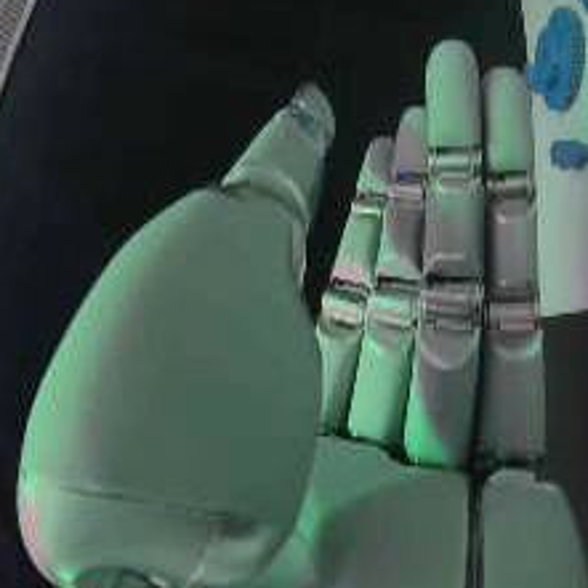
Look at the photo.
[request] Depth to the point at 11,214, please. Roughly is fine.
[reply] 83 cm.
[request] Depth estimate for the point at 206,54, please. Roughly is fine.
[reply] 76 cm.
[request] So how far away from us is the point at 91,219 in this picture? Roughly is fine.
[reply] 77 cm.
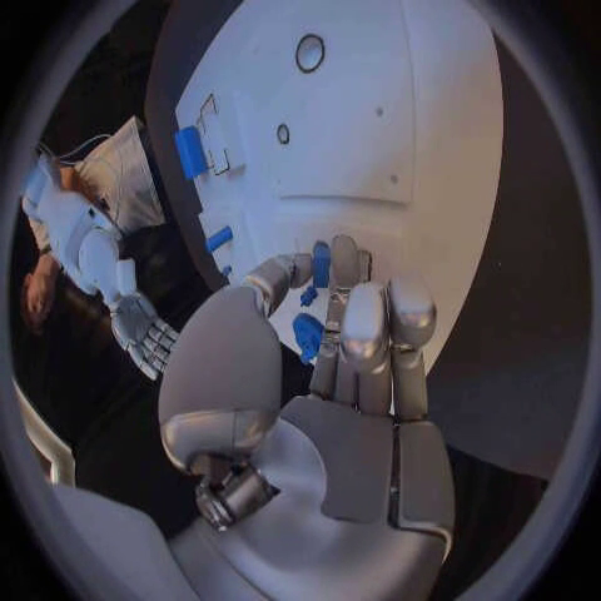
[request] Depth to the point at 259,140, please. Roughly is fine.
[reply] 13 cm.
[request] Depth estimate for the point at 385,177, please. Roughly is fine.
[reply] 8 cm.
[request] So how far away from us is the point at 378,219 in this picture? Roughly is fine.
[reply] 10 cm.
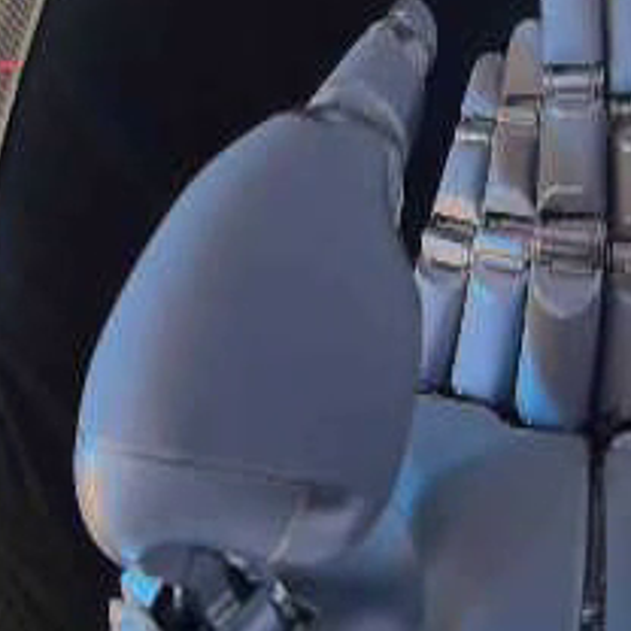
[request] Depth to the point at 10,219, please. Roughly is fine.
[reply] 97 cm.
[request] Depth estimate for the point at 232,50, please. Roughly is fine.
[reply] 72 cm.
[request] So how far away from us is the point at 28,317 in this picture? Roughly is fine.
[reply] 95 cm.
